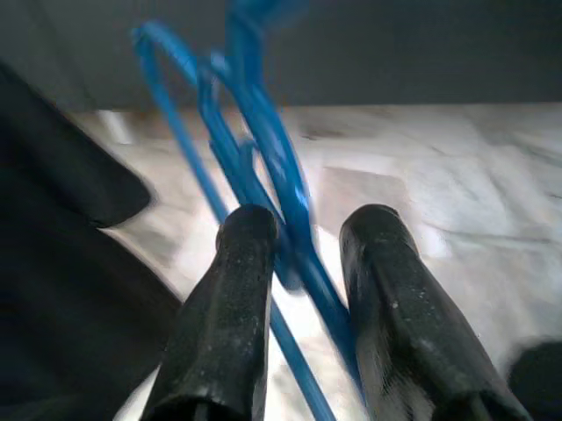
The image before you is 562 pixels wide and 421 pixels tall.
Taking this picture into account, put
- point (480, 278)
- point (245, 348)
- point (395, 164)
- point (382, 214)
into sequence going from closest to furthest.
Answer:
point (245, 348) < point (382, 214) < point (480, 278) < point (395, 164)

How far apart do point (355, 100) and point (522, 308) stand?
2.002 ft

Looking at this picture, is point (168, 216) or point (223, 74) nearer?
point (223, 74)

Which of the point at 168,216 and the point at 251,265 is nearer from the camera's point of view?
the point at 251,265

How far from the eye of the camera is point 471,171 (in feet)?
3.184

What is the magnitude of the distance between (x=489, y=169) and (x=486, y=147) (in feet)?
0.266

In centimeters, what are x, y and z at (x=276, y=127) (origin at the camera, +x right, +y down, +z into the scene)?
(-0.1, -2.5, 10.1)

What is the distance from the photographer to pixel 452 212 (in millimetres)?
908

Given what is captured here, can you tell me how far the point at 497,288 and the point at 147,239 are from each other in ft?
2.770

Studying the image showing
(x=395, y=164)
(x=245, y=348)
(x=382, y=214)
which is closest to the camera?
(x=245, y=348)

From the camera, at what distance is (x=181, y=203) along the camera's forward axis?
91.9cm

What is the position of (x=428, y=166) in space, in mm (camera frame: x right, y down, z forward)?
(416, -133, 982)

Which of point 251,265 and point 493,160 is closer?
point 251,265

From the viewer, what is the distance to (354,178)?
37.87 inches

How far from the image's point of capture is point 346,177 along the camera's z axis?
96.3 cm

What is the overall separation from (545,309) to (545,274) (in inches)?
3.32

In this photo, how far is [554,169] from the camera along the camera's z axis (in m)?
0.978

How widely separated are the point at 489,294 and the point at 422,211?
245 millimetres

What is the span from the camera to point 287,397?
682mm

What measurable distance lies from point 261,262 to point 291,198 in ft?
0.096

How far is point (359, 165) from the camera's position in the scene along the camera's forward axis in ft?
3.231

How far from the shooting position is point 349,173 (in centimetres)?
97.1

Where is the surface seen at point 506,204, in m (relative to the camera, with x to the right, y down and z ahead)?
(0.595, -0.024, 0.919)
